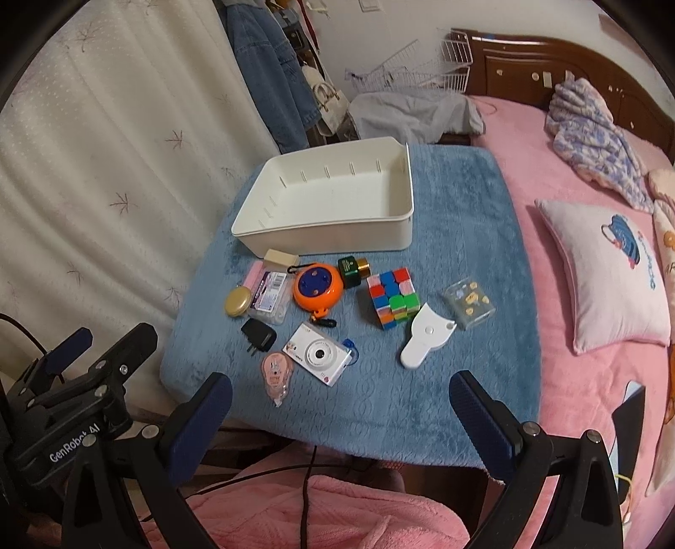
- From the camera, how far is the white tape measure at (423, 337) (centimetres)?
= 31.2
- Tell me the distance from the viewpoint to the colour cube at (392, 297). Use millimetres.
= 310
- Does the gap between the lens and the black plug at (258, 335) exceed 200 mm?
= yes
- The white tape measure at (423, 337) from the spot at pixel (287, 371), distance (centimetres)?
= 19.0
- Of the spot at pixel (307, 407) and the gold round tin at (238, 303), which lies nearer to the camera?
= spot at pixel (307, 407)
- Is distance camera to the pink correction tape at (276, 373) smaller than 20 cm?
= no
